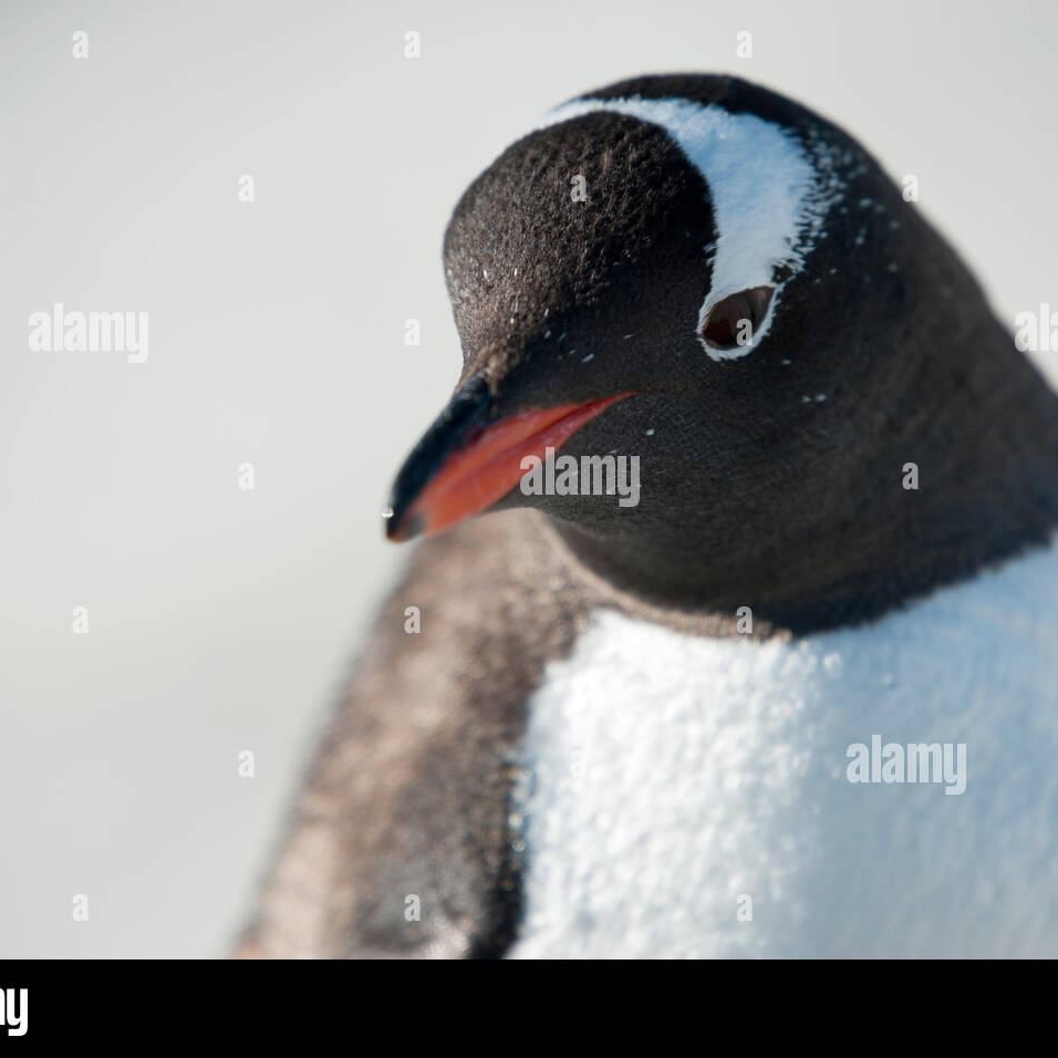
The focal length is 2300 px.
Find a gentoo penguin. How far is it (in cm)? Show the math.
Location: (751, 593)
Edge pixels: (449, 226), (1054, 953)
Apparent span = √((1054 − 449)² + (953 − 226)²) = 946 px
Physical span ≈ 23.0 cm
Depth = focal length × physical span ÷ apparent span = 2300 × 23.0 ÷ 946 = 55.9 cm
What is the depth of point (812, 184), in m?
0.519
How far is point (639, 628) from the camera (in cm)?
57.5
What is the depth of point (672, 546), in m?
0.552
